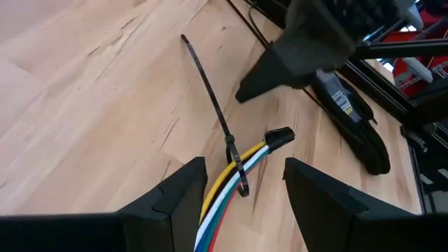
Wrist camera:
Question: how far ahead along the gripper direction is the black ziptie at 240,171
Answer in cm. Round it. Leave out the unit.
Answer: 8

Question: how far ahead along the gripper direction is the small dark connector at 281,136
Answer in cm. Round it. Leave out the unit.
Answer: 13

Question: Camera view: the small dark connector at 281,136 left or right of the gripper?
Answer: right

